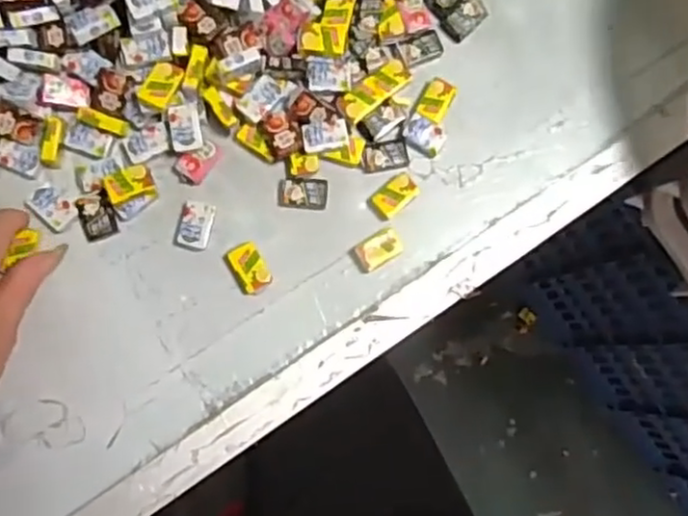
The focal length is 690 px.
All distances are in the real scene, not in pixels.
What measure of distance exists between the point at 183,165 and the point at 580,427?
908mm

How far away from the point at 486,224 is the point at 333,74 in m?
0.127

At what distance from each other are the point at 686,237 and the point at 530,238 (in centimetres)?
26.6

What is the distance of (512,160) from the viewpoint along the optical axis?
42.4cm

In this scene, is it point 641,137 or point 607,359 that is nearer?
point 641,137

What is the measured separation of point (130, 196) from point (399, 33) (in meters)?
0.188

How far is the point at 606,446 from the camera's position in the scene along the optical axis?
3.621 feet

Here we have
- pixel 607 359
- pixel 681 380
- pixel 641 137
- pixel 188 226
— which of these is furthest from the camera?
pixel 607 359

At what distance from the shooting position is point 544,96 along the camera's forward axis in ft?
1.421

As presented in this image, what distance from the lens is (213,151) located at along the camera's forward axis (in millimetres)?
403

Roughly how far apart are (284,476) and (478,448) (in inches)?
23.72

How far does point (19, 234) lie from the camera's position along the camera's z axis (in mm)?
385

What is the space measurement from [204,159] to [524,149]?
0.635 ft

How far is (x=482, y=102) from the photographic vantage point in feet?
1.405

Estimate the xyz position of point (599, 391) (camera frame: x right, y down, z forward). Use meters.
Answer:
(0.400, 0.208, 1.079)

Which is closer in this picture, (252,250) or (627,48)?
(252,250)

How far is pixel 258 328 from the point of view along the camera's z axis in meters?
0.399

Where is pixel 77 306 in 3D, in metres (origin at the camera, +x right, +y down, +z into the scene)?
(-0.152, 0.028, 0.394)

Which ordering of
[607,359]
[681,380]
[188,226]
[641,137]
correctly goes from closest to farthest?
1. [188,226]
2. [641,137]
3. [681,380]
4. [607,359]

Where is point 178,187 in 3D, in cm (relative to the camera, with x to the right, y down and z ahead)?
(-9.6, -4.1, 40.2)

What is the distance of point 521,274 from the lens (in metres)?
1.099

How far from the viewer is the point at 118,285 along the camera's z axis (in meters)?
0.396

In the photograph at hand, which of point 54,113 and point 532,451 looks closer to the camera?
point 54,113
